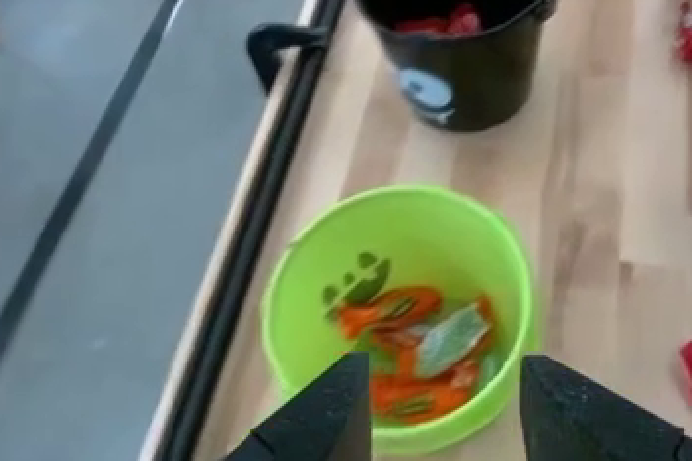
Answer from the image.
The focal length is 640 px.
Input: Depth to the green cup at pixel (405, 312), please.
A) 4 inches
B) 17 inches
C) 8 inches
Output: B
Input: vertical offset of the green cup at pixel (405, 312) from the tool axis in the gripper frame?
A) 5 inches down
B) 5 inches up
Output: A
